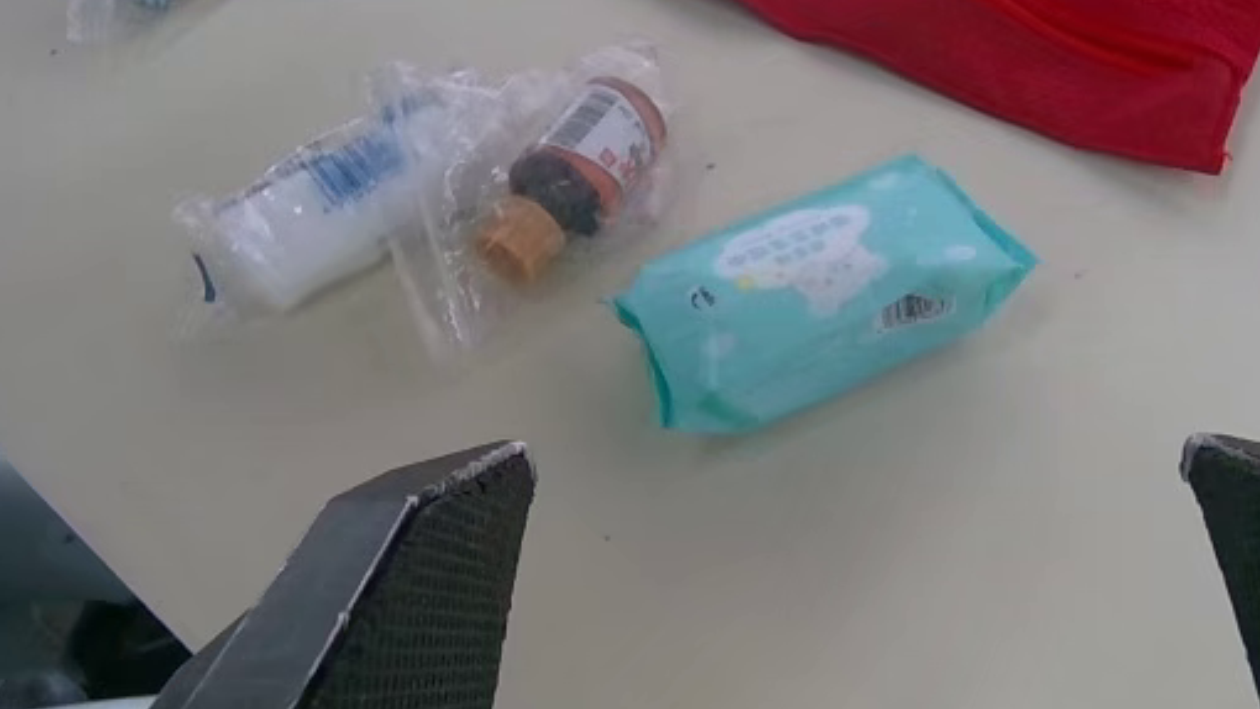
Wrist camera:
<question>If this image were a map with north pointing down, which of the plastic-wrapped packet at (x=557, y=169) or the small packet at (x=777, y=312) would lie further north?</question>
<answer>The small packet.</answer>
<question>Suppose the frame gets spun around a half turn. Would the small packet at (x=777, y=312) then be to the right or left of the plastic-wrapped packet at (x=557, y=169)?</question>
<answer>Left.</answer>
<question>If I poke the left side of the plastic-wrapped packet at (x=557, y=169), as seen in the image, does it move closer to the small packet at (x=777, y=312)?</question>
<answer>Yes.</answer>
